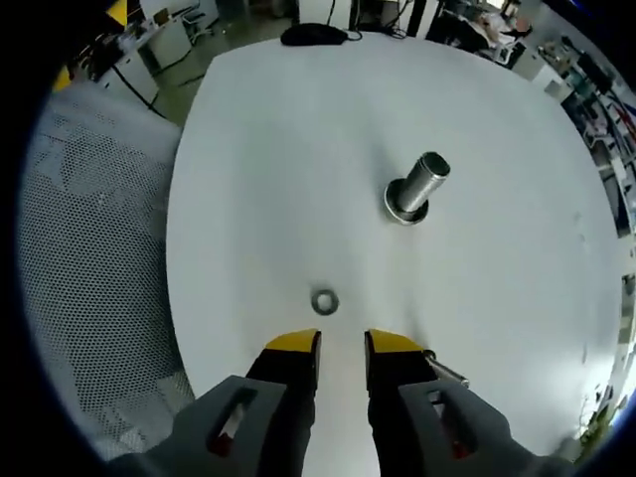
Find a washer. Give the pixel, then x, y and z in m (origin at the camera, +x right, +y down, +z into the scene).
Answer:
(324, 301), at (-0.007, 0.043, 0.142)

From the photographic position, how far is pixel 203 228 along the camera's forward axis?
0.151 m

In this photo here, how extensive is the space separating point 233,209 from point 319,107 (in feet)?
0.432

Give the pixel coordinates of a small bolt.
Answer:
(444, 370)

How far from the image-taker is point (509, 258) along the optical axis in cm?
15.4

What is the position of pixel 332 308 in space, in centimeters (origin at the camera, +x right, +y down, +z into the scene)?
(-0.2, 4.8, 14.1)

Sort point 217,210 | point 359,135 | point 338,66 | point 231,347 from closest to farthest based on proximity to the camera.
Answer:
point 231,347
point 217,210
point 359,135
point 338,66

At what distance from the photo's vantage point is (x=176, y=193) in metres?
0.159

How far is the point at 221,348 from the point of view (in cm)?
12.9

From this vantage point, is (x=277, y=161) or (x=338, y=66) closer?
(x=277, y=161)

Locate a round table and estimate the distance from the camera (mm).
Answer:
(258, 149), 170 mm

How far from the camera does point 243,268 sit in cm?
14.5

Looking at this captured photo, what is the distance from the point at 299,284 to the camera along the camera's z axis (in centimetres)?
14.4

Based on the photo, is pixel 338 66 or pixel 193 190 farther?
pixel 338 66

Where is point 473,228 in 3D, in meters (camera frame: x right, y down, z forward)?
(0.124, -0.010, 0.159)

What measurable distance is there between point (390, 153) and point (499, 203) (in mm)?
127

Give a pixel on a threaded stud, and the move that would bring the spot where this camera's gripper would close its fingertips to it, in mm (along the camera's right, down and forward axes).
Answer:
(417, 186), offset (36, -86, -16)

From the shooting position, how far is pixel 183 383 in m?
0.125

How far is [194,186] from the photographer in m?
0.161

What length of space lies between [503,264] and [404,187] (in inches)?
5.18

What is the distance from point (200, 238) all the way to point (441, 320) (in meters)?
0.205
